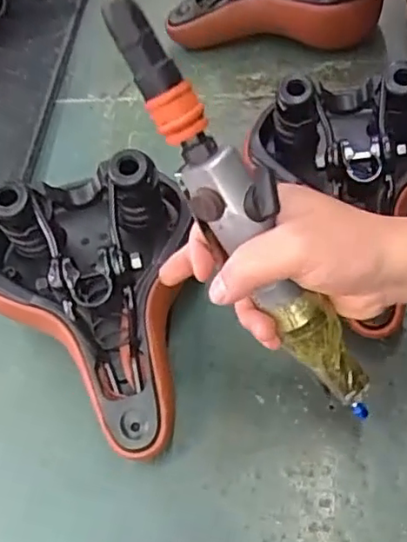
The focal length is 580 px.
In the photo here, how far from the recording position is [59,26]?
0.730 metres

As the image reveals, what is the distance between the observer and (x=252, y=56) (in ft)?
2.270

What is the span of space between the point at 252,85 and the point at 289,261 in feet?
1.359

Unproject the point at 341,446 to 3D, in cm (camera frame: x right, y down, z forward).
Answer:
(10.6, 13.5, 43.0)

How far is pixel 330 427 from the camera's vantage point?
0.439 m

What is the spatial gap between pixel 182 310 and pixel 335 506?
0.200 metres

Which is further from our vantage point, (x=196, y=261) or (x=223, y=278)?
(x=196, y=261)

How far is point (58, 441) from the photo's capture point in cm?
46.1

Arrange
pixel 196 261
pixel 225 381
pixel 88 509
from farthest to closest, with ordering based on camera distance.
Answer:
pixel 225 381 > pixel 88 509 > pixel 196 261

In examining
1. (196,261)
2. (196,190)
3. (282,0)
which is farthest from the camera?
(282,0)

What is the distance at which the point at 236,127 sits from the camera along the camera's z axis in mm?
637

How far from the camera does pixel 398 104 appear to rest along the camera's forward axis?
479 millimetres

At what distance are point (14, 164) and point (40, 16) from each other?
247 millimetres

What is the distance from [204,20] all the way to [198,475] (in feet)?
1.666

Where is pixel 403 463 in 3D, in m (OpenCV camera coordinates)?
(0.151, 0.146, 0.417)

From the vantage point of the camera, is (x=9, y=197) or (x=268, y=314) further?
(x=9, y=197)

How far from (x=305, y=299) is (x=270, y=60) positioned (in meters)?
0.431

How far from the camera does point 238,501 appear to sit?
0.419m

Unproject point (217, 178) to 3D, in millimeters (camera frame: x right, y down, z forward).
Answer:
(9, -50, 316)

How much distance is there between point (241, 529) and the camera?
407 mm

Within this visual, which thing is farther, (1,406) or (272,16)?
(272,16)

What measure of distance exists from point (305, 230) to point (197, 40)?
1.530ft

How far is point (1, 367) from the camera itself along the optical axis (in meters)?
0.499
